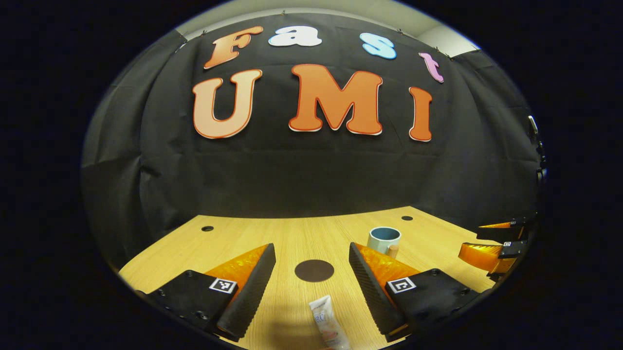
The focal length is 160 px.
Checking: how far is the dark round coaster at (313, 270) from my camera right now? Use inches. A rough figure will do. 11 inches
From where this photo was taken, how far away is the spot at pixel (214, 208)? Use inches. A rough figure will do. 23 inches
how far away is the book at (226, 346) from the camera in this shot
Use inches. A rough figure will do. not in frame
